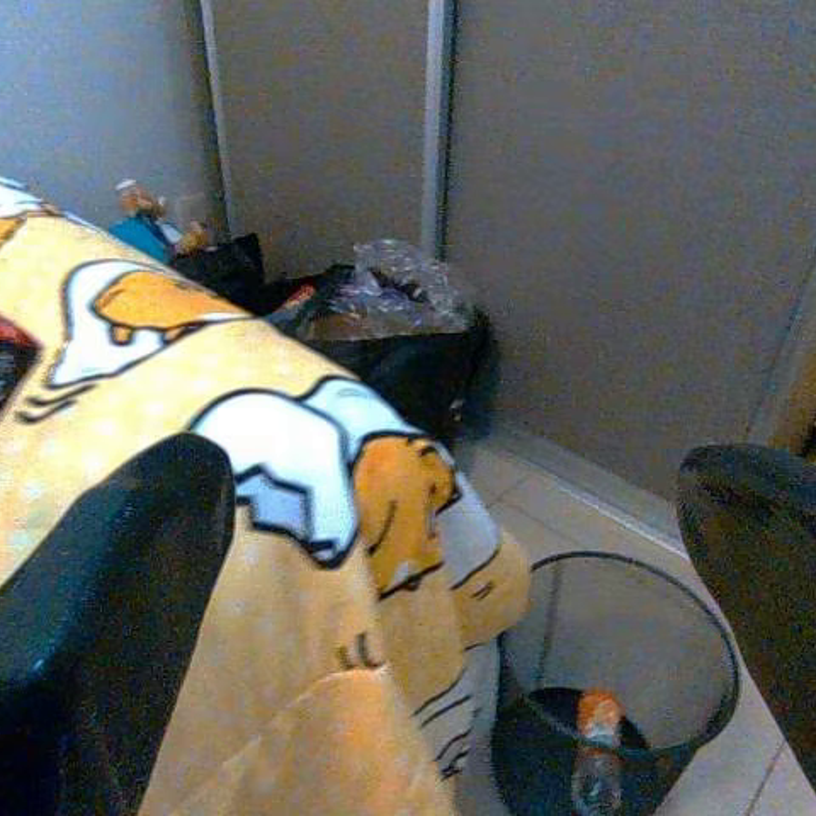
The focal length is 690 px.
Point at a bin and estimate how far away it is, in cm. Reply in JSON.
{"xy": [614, 624], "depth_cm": 86.7}
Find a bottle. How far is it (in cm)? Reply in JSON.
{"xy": [599, 772], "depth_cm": 71.2}
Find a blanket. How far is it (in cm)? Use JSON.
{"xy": [327, 701], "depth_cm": 43.4}
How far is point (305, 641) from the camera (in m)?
0.412
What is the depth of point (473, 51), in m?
1.138
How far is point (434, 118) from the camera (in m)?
1.205
